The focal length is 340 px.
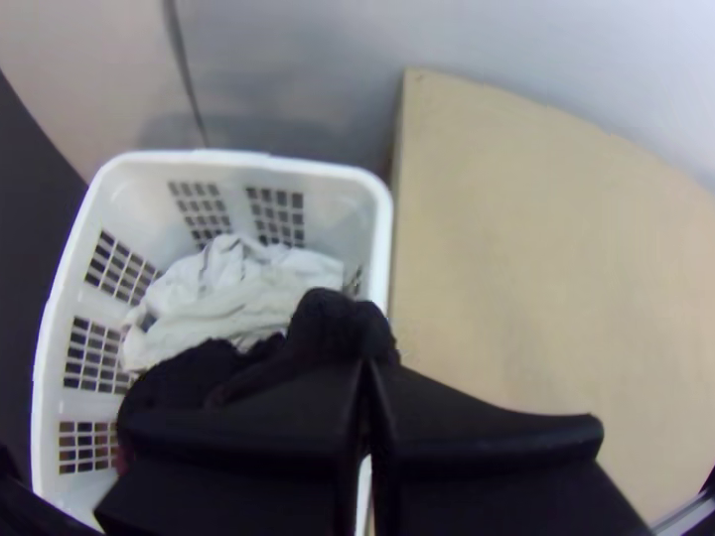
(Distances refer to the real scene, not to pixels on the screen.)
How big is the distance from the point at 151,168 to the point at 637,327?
0.697 metres

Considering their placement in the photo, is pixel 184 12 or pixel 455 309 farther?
pixel 184 12

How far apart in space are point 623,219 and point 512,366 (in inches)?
12.78

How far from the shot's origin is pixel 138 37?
42.0 centimetres

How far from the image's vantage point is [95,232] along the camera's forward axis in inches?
14.40

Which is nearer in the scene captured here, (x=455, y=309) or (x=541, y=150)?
(x=455, y=309)

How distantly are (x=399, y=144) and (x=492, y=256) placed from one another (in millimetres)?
190

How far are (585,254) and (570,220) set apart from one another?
0.051 m

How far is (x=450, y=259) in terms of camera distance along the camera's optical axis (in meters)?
0.362

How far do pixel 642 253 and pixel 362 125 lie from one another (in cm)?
56.1

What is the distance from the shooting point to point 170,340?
42.5 cm

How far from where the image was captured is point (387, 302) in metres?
0.348

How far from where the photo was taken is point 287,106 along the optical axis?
0.605m

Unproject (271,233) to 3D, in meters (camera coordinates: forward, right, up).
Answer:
(0.502, -0.129, 0.052)

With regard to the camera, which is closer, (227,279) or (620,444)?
(620,444)

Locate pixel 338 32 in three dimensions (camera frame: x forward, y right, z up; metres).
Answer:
(0.450, -0.032, 0.374)

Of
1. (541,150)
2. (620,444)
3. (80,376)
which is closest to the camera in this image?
(620,444)

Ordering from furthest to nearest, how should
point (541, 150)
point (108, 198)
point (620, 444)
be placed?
point (541, 150) > point (108, 198) > point (620, 444)

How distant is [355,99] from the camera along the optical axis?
0.580 metres

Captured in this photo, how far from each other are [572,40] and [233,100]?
628mm

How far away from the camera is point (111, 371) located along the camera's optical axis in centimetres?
40.7

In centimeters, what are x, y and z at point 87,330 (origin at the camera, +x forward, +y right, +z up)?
(35.8, -37.1, -8.3)

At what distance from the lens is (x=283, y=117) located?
63.5cm
